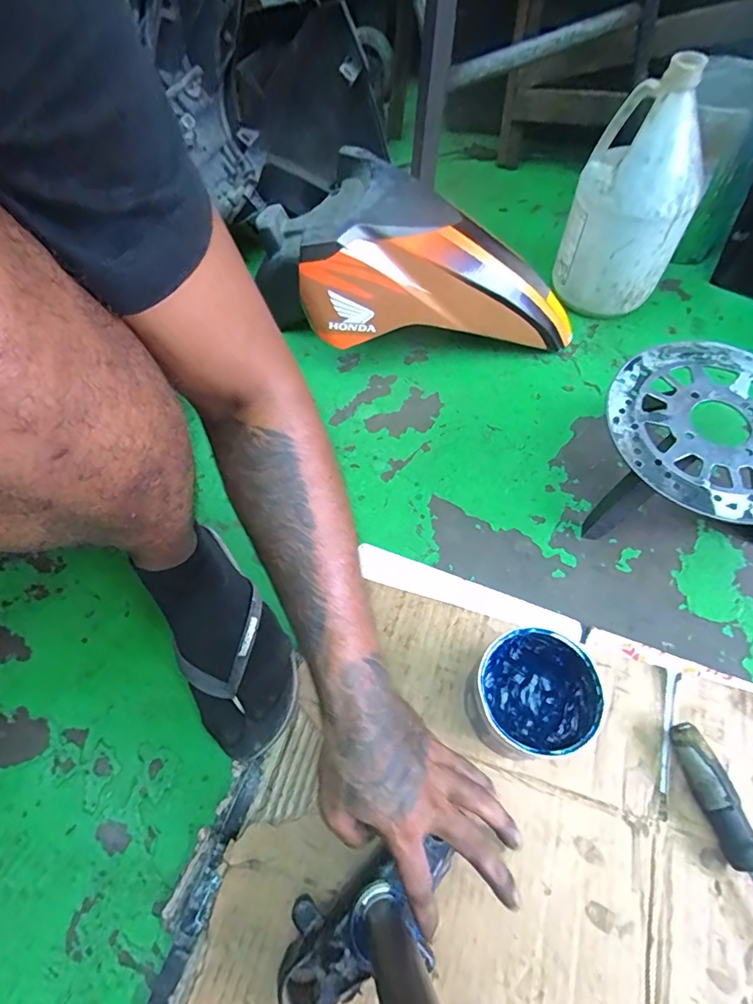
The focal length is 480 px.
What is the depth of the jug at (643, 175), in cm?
64.1
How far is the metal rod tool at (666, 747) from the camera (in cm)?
45.6
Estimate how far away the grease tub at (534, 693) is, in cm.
43.5
